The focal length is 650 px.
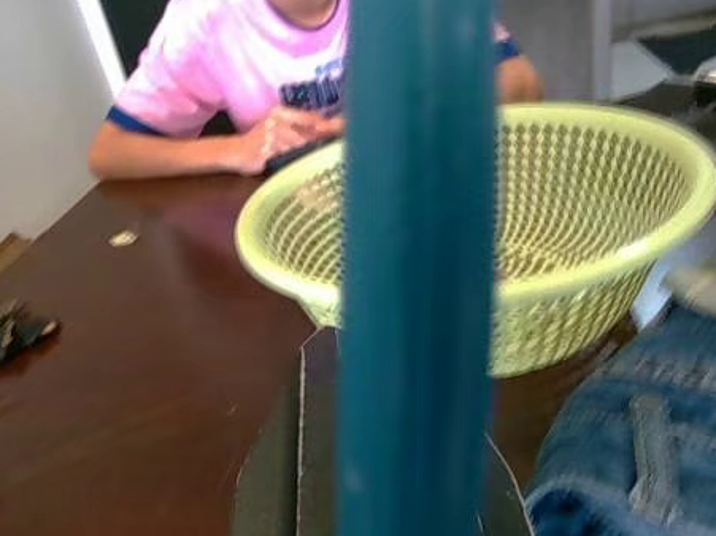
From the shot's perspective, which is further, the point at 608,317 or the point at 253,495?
the point at 608,317

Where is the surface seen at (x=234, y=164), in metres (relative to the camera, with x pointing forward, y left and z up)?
(0.856, 0.164, 0.139)

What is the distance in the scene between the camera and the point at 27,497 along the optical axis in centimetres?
39.6

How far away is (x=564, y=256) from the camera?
507 millimetres

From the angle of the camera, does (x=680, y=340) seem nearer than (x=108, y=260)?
Yes

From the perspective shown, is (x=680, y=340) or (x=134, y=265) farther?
(x=134, y=265)

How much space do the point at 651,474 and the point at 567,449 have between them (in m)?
0.032

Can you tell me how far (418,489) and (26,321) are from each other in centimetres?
60.8

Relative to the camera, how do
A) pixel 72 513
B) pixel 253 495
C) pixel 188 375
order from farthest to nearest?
1. pixel 188 375
2. pixel 72 513
3. pixel 253 495

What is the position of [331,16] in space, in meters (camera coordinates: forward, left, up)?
(0.911, 0.038, 0.356)

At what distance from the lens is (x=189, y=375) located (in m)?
0.475

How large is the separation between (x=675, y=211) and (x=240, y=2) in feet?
2.363

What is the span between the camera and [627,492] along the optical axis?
24.5 centimetres

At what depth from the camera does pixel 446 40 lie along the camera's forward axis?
0.169ft

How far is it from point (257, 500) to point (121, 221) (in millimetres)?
759

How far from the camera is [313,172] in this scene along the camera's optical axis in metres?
0.537

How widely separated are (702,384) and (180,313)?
16.05 inches

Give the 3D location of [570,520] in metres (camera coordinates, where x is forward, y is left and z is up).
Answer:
(0.277, -0.089, -0.106)

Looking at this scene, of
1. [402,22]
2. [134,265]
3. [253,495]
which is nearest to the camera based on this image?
[402,22]

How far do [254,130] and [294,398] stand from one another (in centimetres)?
78.8

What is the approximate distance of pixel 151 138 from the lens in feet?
3.060

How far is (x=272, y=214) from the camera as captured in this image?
48.4 centimetres

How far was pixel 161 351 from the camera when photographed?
1.675ft
